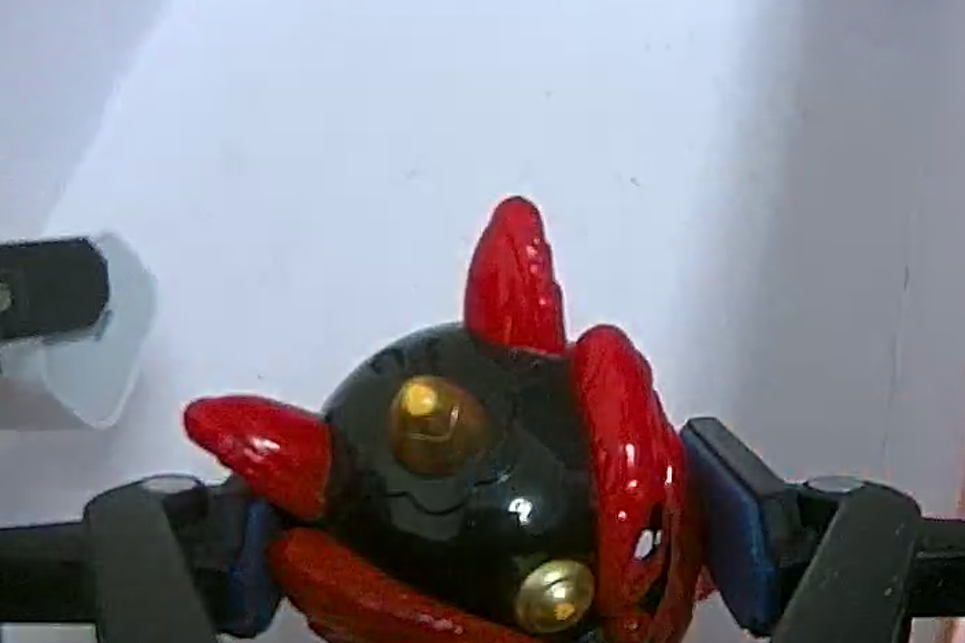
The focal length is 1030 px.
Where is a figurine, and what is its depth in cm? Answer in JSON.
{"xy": [488, 502], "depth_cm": 10.3}
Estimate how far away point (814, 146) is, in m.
0.334
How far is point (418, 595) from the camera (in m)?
0.103
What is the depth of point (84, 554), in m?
0.086
